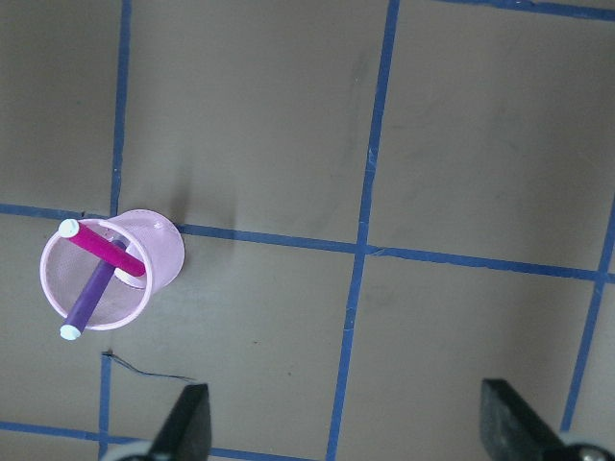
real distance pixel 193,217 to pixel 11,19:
25.3 cm
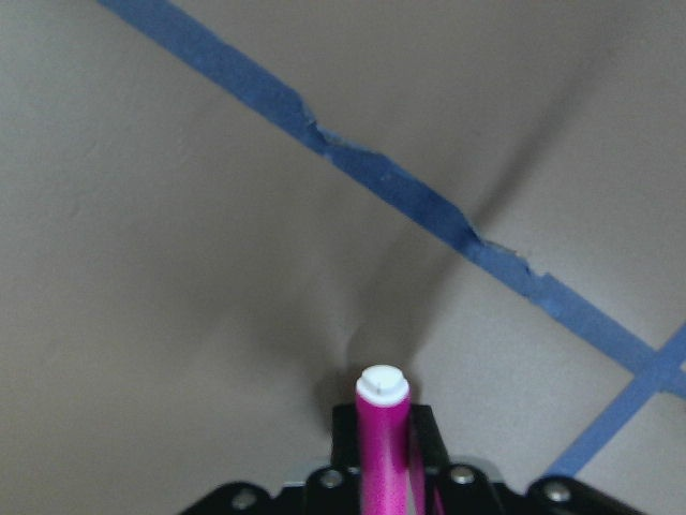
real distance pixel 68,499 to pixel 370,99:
16.2 cm
